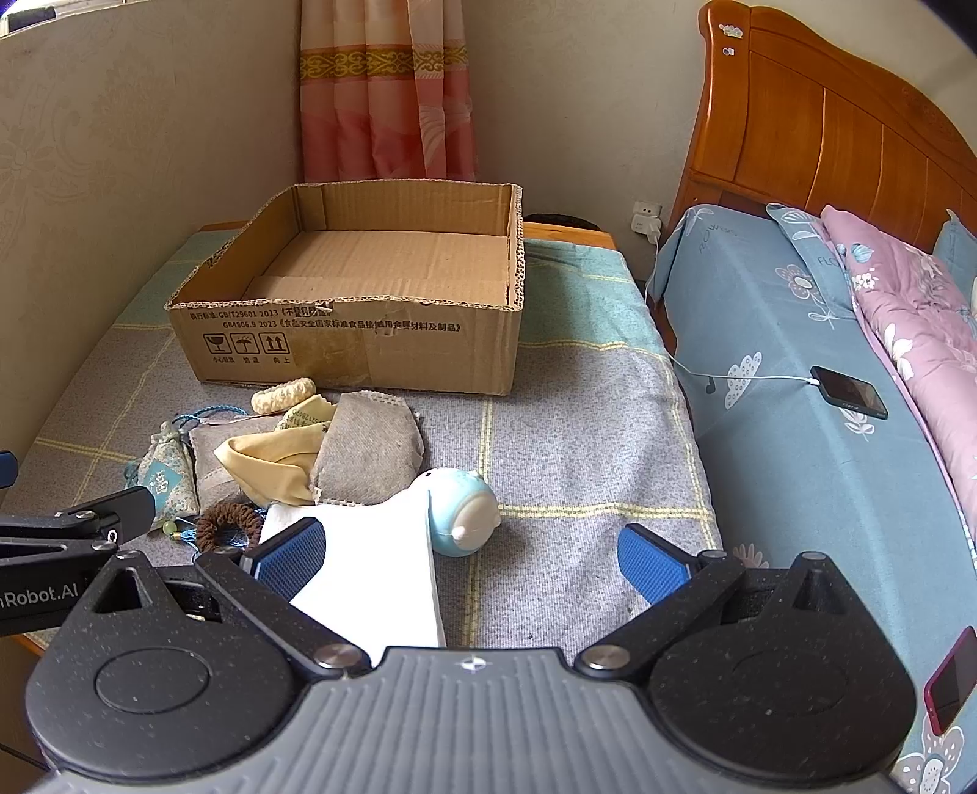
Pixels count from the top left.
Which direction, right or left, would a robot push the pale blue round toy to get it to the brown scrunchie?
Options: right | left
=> left
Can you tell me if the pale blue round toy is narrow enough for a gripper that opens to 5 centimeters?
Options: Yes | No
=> Yes
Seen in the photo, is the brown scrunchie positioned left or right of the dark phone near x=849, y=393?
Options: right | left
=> left
